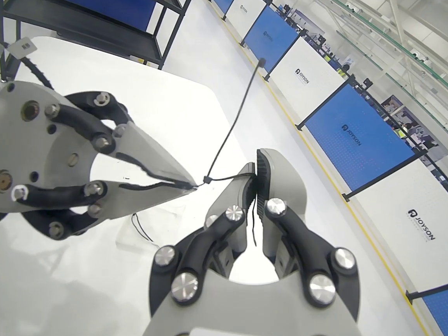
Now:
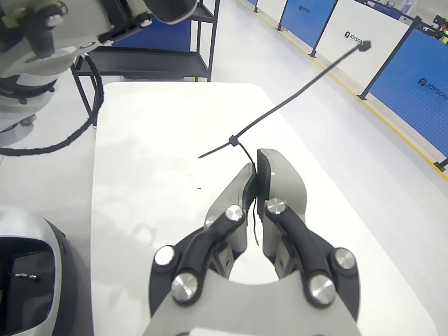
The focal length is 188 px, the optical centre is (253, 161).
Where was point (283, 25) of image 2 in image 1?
[246, 43]
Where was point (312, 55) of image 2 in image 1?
[266, 79]
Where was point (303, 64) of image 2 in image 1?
[256, 84]
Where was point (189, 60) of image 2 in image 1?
[143, 41]
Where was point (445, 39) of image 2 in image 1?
[368, 98]
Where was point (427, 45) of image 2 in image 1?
[354, 99]
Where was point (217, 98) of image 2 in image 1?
[166, 90]
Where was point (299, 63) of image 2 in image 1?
[253, 82]
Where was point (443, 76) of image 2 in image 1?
[360, 126]
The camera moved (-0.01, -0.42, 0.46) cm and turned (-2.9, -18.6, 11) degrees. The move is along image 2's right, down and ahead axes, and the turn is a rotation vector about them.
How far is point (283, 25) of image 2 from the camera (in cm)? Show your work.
In image 1: (246, 43)
Lens distortion: small
With the camera's turn undone = (246, 43) rotated by (2.9, 18.6, -11) degrees = (284, 24)
Parallax in x = 284 - 283 = 1 px, too small to triangulate
Depth ≈ 412.0 cm
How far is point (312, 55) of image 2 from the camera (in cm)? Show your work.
In image 1: (266, 79)
Lens distortion: small
With the camera's turn undone = (266, 79) rotated by (2.9, 18.6, -11) degrees = (313, 54)
Parallax in x = 313 - 312 = 1 px, too small to triangulate
Depth ≈ 372.1 cm
